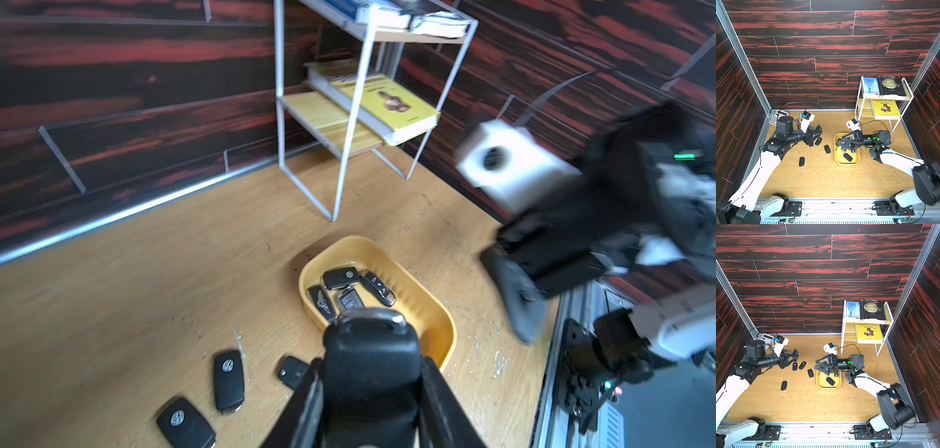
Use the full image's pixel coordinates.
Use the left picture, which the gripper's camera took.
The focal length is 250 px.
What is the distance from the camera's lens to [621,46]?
46.8cm

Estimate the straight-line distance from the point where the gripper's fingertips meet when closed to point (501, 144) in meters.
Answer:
0.15

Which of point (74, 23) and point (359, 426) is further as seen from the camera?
point (74, 23)

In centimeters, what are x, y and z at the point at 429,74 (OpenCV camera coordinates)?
(17.6, -39.9, 70.2)

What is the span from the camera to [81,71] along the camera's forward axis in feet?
1.02

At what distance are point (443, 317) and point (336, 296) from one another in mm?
181

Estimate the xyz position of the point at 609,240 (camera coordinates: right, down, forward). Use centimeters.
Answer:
(16.4, 0.9, 16.9)

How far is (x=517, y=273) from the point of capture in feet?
0.65

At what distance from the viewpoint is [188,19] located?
1.179 feet

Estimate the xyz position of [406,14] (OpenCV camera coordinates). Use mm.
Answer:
(56, -279, 352)

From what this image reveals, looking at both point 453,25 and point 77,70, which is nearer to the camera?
point 77,70

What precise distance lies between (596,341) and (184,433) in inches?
24.94

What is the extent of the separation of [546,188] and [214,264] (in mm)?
468

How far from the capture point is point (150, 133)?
40.8 cm

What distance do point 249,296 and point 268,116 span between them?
1.208 ft

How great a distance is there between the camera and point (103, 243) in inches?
15.75

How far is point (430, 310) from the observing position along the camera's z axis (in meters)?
0.43

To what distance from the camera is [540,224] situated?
0.19 metres

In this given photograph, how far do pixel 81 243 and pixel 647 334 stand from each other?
2.868 ft

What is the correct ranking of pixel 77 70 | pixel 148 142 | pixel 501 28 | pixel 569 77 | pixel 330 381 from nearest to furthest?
pixel 330 381 < pixel 77 70 < pixel 148 142 < pixel 569 77 < pixel 501 28

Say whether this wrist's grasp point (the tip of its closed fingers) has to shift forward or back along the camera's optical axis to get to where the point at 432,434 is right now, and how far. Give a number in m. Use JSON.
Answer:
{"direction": "back", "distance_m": 0.025}

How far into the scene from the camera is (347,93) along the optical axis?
0.50 meters

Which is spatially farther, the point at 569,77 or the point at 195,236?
the point at 569,77

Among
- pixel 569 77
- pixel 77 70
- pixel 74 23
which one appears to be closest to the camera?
pixel 74 23

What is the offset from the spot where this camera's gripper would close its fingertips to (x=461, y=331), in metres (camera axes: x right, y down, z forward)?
(0.179, 0.135, 0.377)

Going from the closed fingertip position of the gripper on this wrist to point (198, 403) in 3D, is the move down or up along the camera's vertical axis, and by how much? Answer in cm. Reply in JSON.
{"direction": "down", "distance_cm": 15.6}

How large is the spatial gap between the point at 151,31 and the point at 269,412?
19.66 inches
